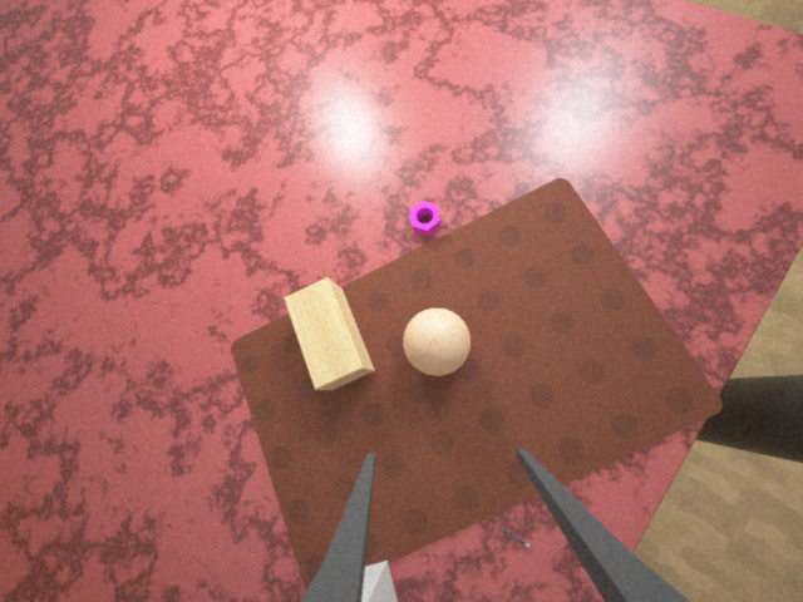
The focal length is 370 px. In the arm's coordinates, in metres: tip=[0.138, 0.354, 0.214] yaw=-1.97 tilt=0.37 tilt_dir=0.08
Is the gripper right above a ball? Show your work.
Ball: pixel (437, 341)
Where the gripper would land: (459, 415)
Offset right in the picture ≈ -0.014 m
Offset up in the picture ≈ 0.069 m
Picture right, in the arm's axes = (cos(yaw), sin(yaw)) = (cos(-1.97), sin(-1.97)) = (-0.389, -0.921)
Picture up, in the arm's axes = (-sin(yaw), cos(yaw)) = (0.921, -0.389)
Move = offset right × picture right + offset up × picture up = -0.014 × (-0.389, -0.921) + 0.069 × (0.921, -0.389) = (0.069, -0.014) m
Target = tip + move = (0.138, 0.354) + (0.069, -0.014) = (0.207, 0.340) m
Distance to move = √(0.069² + (-0.014)²) = 0.070 m
Lined up (within 0.02 m)? 0.070 ≥ 0.02, so no
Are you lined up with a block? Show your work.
Block: pixel (328, 335)
Where the gripper would land: (459, 415)
Offset right in the picture ≈ -0.125 m
Offset up in the picture ≈ 0.083 m
Picture right, in the arm's axes = (cos(yaw), sin(yaw)) = (cos(-1.97), sin(-1.97)) = (-0.389, -0.921)
Picture up, in the arm's axes = (-sin(yaw), cos(yaw)) = (0.921, -0.389)
Move = offset right × picture right + offset up × picture up = -0.125 × (-0.389, -0.921) + 0.083 × (0.921, -0.389) = (0.125, 0.083) m
Target = tip + move = (0.138, 0.354) + (0.125, 0.083) = (0.263, 0.437) m
Distance to move = √(0.125² + 0.083²) = 0.150 m
Lined up (within 0.02 m)? 0.150 ≥ 0.02, so no
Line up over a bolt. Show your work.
Bolt: pixel (516, 538)
Where the gripper would land: (459, 415)
Offset right in the picture ≈ 0.045 m
Offset up in the picture ≈ -0.111 m
Picture right, in the arm's axes = (cos(yaw), sin(yaw)) = (cos(-1.97), sin(-1.97)) = (-0.389, -0.921)
Picture up, in the arm's axes = (-sin(yaw), cos(yaw)) = (0.921, -0.389)
Move = offset right × picture right + offset up × picture up = 0.045 × (-0.389, -0.921) + (-0.111) × (0.921, -0.389) = (-0.120, 0.002) m
Target = tip + move = (0.138, 0.354) + (-0.120, 0.002) = (0.018, 0.356) m
Distance to move = √((-0.120)² + 0.002²) = 0.120 m
Lined up already (within 0.02 m)? 0.120 ≥ 0.02, so no
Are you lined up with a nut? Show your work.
Nut: pixel (422, 211)
Where the gripper would land: (459, 415)
Offset right in the picture ≈ -0.027 m
Offset up in the picture ≈ 0.229 m
Picture right, in the arm's axes = (cos(yaw), sin(yaw)) = (cos(-1.97), sin(-1.97)) = (-0.389, -0.921)
Picture up, in the arm's axes = (-sin(yaw), cos(yaw)) = (0.921, -0.389)
Move = offset right × picture right + offset up × picture up = -0.027 × (-0.389, -0.921) + 0.229 × (0.921, -0.389) = (0.221, -0.064) m
Target = tip + move = (0.138, 0.354) + (0.221, -0.064) = (0.359, 0.290) m
Distance to move = √(0.221² + (-0.064)²) = 0.230 m
Lined up (within 0.02 m)? 0.230 ≥ 0.02, so no
